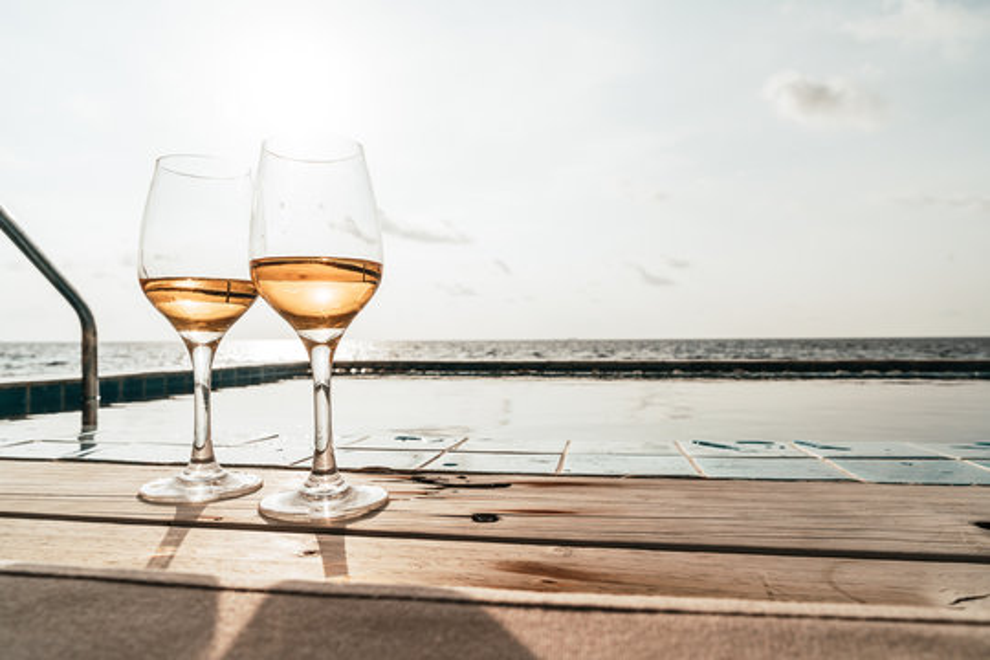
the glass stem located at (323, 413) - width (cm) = 1
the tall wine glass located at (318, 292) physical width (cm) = 6
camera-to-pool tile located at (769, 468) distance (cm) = 58
